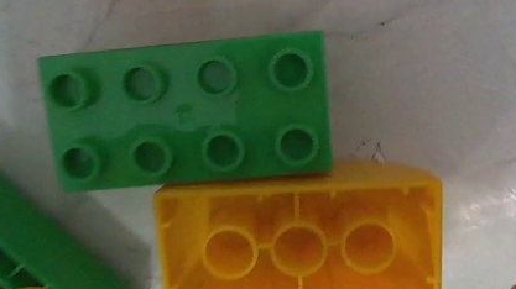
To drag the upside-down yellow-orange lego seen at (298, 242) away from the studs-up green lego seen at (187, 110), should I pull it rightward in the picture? yes
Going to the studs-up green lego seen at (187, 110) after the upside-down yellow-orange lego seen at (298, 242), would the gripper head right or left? left
